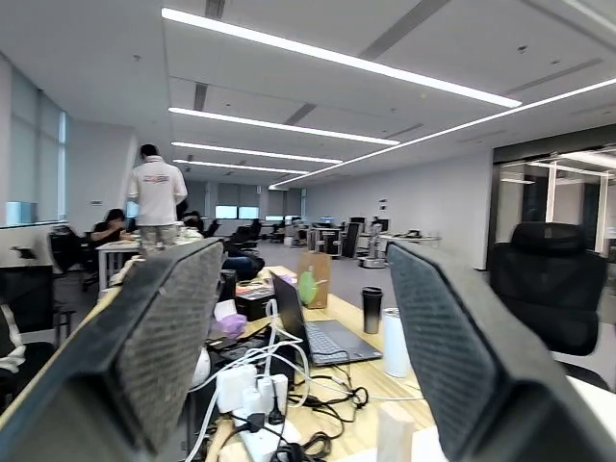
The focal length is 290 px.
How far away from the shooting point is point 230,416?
0.591m

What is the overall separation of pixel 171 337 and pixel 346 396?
2.421 ft

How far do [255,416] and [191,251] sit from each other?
24.11 inches

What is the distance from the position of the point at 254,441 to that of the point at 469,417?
600mm

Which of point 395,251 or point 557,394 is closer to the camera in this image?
point 557,394

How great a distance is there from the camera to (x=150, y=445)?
60 millimetres

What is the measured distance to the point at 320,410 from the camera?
659 millimetres

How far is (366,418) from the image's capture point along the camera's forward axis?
63.7 centimetres

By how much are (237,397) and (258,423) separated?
66 mm

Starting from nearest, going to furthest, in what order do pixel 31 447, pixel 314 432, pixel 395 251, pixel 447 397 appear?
pixel 31 447 → pixel 447 397 → pixel 395 251 → pixel 314 432

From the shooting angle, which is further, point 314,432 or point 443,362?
point 314,432

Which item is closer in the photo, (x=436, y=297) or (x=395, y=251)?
(x=436, y=297)

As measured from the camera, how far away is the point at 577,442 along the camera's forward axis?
42 millimetres

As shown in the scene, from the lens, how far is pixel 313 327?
1.123 meters

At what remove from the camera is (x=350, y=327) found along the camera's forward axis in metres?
1.156

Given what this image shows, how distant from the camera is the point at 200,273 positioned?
81 millimetres

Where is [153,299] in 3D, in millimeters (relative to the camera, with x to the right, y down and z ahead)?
(-32, 13, 61)

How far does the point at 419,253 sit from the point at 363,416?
2.277ft

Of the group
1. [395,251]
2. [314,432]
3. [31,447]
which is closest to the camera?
[31,447]

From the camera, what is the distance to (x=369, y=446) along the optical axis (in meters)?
0.562

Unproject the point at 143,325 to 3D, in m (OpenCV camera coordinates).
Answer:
(-0.032, 0.017, 0.057)

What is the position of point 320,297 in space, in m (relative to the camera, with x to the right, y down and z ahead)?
(0.065, 0.281, 1.377)

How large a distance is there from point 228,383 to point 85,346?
62.4 centimetres
